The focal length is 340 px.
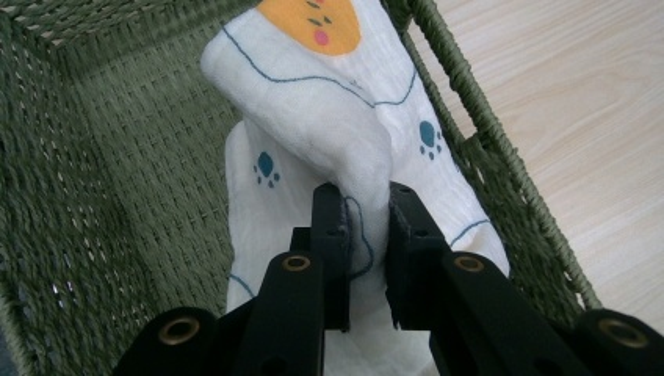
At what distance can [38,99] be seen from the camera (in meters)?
0.252

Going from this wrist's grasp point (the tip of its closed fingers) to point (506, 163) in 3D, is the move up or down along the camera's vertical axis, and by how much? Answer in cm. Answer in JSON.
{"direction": "up", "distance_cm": 2.0}

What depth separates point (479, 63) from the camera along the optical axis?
0.297 m

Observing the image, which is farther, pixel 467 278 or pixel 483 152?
pixel 483 152

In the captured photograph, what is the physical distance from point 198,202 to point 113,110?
0.113 metres

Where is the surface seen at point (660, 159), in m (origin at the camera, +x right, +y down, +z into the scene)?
(0.276, -0.025, 0.285)

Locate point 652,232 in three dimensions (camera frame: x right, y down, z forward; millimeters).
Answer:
(264, 37, 278)

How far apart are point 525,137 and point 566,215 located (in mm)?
73

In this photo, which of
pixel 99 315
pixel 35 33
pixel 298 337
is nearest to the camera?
pixel 298 337

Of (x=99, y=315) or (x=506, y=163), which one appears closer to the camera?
(x=506, y=163)

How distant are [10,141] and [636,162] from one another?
1.518 feet

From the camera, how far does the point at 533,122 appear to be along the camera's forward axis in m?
0.290

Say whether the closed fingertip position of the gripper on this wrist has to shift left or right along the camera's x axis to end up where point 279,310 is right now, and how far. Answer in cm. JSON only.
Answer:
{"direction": "left", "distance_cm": 1.9}

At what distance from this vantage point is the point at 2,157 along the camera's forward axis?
200mm

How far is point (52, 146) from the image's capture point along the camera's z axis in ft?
0.799

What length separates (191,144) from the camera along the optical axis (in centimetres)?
29.0

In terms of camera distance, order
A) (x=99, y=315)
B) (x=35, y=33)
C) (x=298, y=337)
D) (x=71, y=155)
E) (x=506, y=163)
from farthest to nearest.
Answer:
(x=35, y=33) → (x=71, y=155) → (x=99, y=315) → (x=506, y=163) → (x=298, y=337)

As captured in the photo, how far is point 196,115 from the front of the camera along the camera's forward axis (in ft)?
0.965

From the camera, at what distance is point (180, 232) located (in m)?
0.282

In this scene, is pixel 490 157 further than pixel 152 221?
No

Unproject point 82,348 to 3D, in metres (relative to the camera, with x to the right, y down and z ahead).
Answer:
(-0.143, 0.091, 0.192)

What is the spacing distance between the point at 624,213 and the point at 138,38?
44.5cm

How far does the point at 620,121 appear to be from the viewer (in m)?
0.289

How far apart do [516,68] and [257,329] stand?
32.4cm

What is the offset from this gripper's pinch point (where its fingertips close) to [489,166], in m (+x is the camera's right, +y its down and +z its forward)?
(0.079, -0.020, 0.077)

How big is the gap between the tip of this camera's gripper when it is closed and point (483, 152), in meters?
0.111

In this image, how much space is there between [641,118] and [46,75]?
496 millimetres
